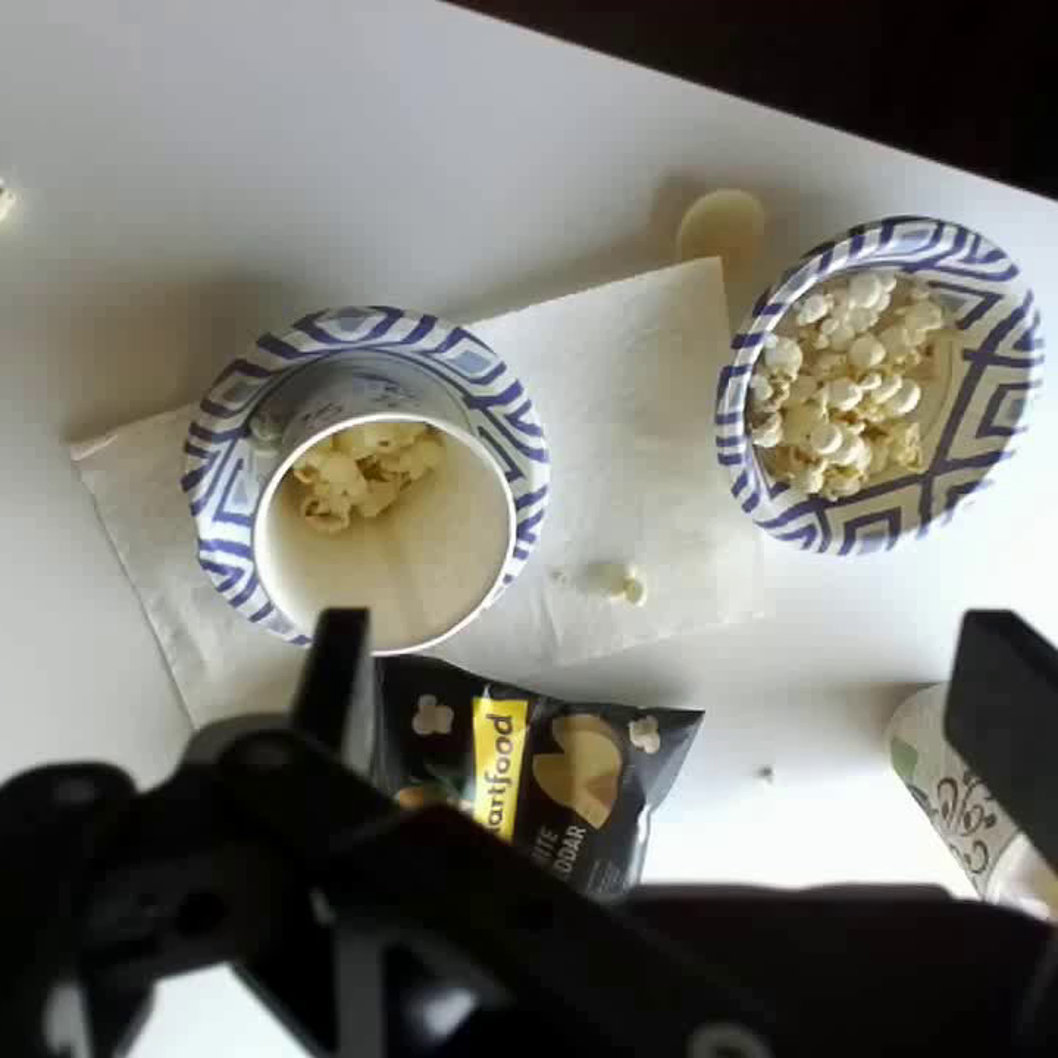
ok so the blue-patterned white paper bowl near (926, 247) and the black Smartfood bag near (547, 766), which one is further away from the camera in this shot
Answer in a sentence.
I think the black Smartfood bag.
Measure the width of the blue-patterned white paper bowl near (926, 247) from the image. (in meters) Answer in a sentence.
That'd be about 0.148 m.
